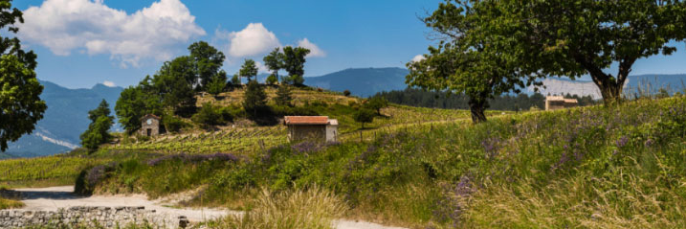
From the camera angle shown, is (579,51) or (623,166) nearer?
(623,166)

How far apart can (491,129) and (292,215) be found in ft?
31.9

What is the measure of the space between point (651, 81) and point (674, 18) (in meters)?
23.2

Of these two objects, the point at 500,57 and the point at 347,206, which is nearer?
the point at 347,206

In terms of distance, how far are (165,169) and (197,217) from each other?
12.7m

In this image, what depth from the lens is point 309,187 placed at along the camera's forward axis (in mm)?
24612

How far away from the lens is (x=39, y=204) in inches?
1232

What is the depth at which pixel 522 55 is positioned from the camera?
37633 mm

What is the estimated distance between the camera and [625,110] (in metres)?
14.5

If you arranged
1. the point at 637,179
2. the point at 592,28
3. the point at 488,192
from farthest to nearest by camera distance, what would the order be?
the point at 592,28 > the point at 488,192 > the point at 637,179

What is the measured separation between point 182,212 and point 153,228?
4000 millimetres

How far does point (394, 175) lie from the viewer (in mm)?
21502

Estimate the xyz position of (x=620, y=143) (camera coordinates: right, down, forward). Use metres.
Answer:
(4.83, 0.50, 12.57)

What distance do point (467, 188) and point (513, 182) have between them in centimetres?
160

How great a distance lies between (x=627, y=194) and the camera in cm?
1028

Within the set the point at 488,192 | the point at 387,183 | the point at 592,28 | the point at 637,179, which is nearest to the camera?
the point at 637,179

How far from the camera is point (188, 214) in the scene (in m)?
23.8

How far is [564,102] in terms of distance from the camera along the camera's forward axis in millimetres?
80415

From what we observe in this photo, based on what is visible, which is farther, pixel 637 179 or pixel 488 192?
pixel 488 192

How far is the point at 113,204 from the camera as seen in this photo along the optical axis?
30.9m

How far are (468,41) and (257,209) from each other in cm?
3288

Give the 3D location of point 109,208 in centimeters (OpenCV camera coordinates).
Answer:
(-813, 327, 2334)

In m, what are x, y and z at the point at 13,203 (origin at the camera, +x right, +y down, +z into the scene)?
(-14.69, 3.99, 29.56)
